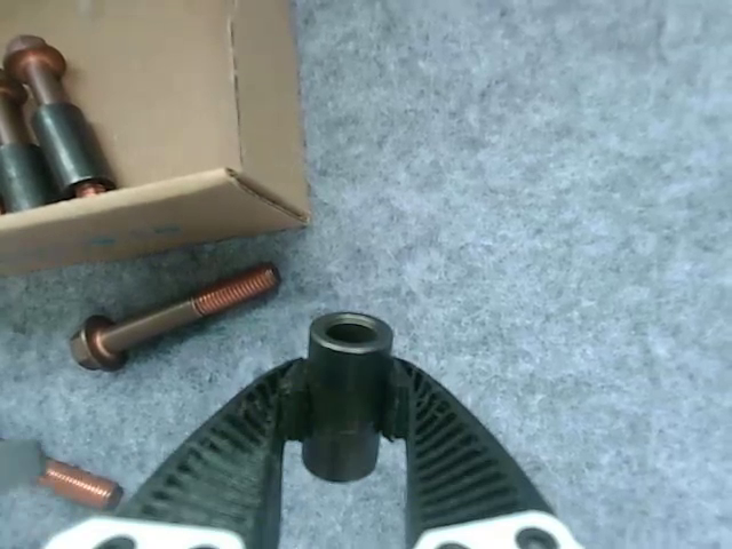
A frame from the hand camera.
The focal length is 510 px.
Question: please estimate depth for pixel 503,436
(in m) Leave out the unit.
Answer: 0.154

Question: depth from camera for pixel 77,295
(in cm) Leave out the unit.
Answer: 19.7

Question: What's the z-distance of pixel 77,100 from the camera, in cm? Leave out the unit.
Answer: 20.4

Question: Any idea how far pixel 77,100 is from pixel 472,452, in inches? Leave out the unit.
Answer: 8.0

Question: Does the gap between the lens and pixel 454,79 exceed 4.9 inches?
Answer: yes

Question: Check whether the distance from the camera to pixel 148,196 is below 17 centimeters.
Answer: yes

